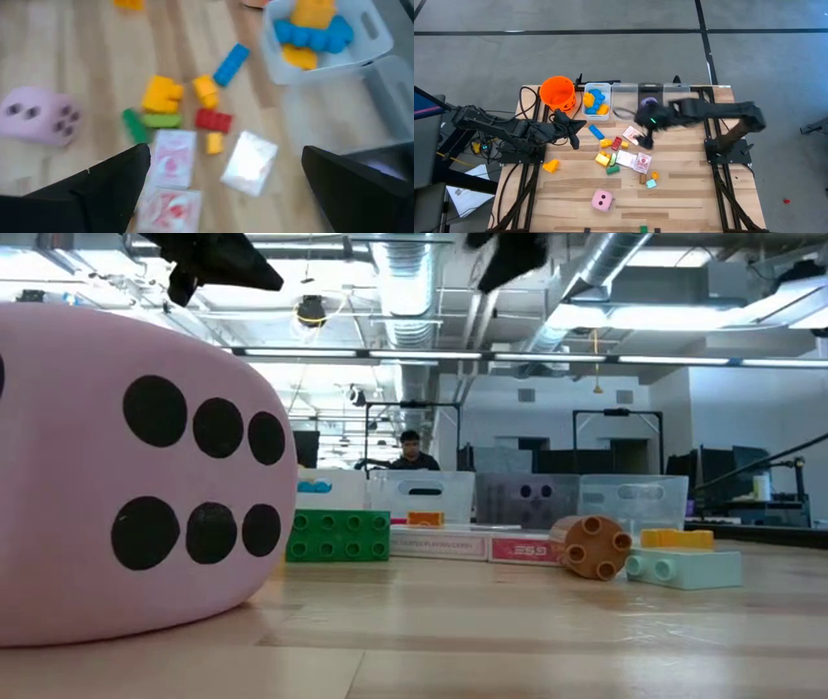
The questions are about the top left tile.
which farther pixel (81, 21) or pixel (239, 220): pixel (81, 21)
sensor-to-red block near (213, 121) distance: 36.6 cm
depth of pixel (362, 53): 39.5 cm
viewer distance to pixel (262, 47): 41.9 cm
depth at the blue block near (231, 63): 41.0 cm
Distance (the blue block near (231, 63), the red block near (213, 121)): 12.5 cm
